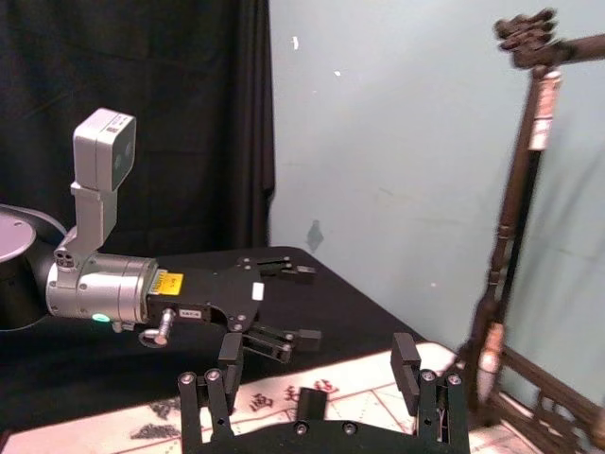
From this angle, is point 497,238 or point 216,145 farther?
point 216,145

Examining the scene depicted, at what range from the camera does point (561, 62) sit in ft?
0.834

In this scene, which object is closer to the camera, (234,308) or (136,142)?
(234,308)

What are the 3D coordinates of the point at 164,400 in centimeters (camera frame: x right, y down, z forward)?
(-13.8, 17.6, 37.6)

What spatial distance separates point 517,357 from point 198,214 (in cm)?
80.3

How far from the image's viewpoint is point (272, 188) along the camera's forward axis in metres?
1.000

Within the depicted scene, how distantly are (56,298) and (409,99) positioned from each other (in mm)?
495

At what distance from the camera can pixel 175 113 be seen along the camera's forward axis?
0.863 metres

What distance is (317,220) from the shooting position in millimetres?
819

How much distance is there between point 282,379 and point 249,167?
2.011 feet

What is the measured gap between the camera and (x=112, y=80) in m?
0.781

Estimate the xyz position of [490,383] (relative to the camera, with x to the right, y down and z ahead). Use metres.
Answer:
(0.157, 0.129, 0.305)

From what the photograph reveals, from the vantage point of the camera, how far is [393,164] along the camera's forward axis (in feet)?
1.906

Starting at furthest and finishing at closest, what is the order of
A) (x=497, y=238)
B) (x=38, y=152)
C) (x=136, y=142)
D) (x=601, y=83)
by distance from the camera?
(x=136, y=142), (x=38, y=152), (x=601, y=83), (x=497, y=238)

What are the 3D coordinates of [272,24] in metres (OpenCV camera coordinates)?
(-0.071, -0.528, 0.961)

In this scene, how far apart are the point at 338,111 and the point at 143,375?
0.548 metres

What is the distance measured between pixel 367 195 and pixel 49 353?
1.660 feet

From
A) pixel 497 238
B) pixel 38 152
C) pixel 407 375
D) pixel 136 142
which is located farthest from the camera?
pixel 136 142

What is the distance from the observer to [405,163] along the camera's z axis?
55.9 cm

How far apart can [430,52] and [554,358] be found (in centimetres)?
39.7

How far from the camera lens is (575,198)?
34.8cm

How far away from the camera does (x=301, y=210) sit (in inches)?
35.05

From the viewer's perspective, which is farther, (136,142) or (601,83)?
(136,142)
